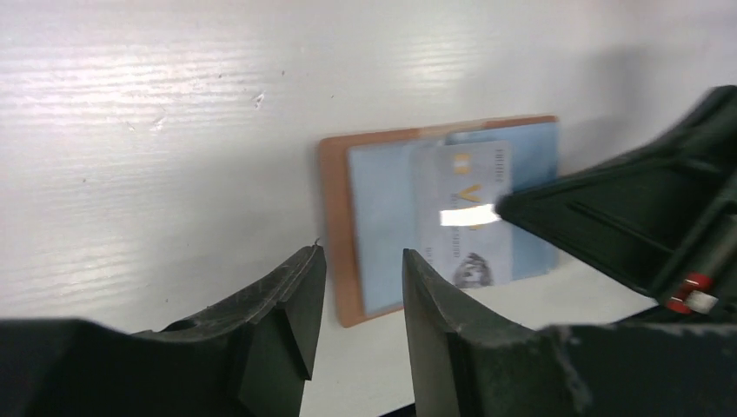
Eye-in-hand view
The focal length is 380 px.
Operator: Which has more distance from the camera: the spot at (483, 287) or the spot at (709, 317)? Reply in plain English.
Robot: Looks like the spot at (483, 287).
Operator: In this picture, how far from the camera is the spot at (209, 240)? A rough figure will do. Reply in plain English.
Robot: Around 0.18 m.
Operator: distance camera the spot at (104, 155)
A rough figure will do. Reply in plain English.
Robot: It's 0.16 m away.
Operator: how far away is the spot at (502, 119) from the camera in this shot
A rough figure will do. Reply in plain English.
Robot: Depth: 0.23 m.
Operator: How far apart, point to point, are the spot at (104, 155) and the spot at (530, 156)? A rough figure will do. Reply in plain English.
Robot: The distance is about 0.23 m.
